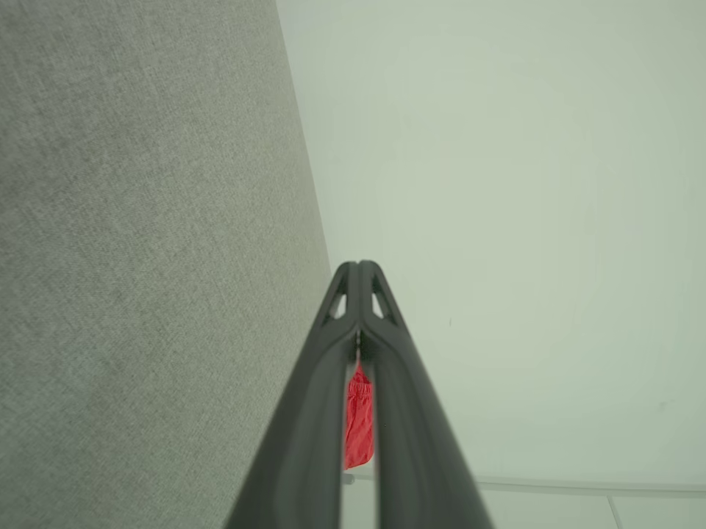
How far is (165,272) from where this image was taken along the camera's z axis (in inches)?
7.33

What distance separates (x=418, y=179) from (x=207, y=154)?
0.42 metres

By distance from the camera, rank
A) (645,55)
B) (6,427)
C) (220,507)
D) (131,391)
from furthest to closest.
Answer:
(645,55), (220,507), (131,391), (6,427)

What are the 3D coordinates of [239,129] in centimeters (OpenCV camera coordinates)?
(-8.1, -9.7, 25.1)

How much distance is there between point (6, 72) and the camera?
4.26 inches

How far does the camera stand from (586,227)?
1.900 feet

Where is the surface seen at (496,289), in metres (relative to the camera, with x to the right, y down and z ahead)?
(0.263, 0.045, 0.663)

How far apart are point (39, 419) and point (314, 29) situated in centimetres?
52.5

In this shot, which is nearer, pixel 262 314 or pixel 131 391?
pixel 131 391

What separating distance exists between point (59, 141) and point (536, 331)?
75.8 centimetres

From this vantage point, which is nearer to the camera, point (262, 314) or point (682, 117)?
point (262, 314)

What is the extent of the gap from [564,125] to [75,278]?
1.939 feet

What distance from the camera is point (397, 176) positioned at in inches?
22.90

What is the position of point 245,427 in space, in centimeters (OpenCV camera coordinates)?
(-8.1, 12.4, 27.4)

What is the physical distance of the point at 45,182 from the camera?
0.407ft

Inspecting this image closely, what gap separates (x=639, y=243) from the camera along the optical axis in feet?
1.90

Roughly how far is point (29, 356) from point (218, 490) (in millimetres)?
173

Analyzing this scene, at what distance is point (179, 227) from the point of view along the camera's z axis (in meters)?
0.19

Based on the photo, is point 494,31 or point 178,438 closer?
point 178,438

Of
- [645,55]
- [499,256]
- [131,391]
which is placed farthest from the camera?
[499,256]

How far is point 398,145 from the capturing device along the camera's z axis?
1.819 feet

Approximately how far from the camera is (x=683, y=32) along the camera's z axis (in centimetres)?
41.5

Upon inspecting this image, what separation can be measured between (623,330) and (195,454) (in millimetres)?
750
